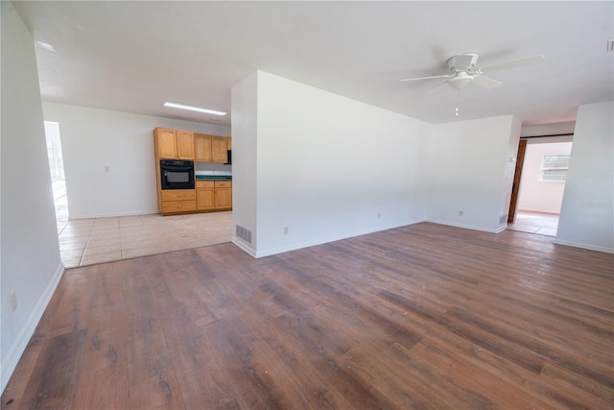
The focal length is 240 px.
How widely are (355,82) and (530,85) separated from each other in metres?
2.44

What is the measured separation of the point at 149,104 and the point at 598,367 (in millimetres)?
7001

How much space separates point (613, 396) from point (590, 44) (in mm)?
2979

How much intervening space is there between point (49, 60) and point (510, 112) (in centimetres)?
758

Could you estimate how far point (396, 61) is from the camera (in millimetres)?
2754

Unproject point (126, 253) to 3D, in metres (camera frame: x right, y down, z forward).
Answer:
(-2.63, 0.71, 3.45)

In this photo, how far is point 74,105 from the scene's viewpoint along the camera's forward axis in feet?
16.9

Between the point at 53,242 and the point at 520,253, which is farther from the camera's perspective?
the point at 520,253

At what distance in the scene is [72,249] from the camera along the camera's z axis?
3570 mm

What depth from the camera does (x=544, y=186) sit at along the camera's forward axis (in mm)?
8695

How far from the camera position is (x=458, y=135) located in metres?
5.87

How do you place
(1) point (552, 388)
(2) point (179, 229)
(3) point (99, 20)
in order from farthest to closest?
1. (2) point (179, 229)
2. (3) point (99, 20)
3. (1) point (552, 388)

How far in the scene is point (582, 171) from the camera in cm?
435

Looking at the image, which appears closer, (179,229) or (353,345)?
(353,345)

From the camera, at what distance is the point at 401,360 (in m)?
1.67

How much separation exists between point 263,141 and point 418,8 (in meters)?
2.17

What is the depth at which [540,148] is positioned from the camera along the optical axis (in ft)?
28.7

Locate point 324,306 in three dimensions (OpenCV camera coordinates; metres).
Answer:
(0.17, 0.98, 2.30)

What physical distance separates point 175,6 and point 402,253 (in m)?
4.08

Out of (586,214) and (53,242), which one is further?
(586,214)

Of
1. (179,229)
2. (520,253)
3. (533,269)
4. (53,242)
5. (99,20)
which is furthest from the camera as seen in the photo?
(179,229)

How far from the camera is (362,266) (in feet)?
10.8

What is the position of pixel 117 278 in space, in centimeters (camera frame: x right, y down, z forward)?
(-216, 84, 271)
